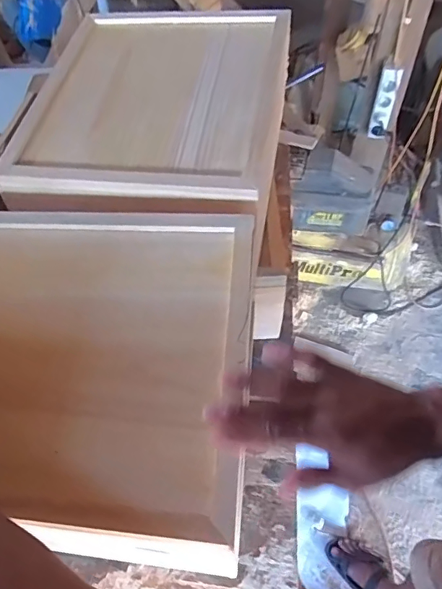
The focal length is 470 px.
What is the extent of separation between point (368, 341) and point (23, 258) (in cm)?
136.6

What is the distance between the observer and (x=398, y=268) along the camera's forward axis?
5.100 ft

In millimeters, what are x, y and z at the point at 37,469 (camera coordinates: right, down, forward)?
(-137, 130, 326)

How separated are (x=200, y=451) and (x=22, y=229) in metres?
0.304

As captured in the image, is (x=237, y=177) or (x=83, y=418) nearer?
(x=83, y=418)

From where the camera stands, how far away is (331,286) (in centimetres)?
169.2

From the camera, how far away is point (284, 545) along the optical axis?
54.7 centimetres

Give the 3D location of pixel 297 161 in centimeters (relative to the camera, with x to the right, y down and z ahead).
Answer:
(20.7, -35.8, 138.1)

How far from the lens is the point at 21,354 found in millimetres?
391

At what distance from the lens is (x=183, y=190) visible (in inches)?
19.85

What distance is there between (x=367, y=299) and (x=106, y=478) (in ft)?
4.905

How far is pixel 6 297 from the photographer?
1.451ft

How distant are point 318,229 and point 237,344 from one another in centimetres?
117.6

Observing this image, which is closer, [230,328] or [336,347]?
[230,328]

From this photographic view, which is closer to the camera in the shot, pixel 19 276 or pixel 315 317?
pixel 19 276

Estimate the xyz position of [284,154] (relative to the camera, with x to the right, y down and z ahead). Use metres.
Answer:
(0.120, -0.269, 0.982)

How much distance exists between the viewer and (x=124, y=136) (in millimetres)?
553

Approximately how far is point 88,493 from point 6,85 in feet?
3.920

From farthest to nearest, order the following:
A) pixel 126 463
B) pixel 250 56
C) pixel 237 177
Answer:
pixel 250 56, pixel 237 177, pixel 126 463

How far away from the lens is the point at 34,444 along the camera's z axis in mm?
340

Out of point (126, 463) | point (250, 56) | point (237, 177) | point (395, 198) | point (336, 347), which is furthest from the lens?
point (336, 347)

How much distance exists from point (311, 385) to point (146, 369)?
5.17 inches

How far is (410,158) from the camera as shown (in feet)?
6.890
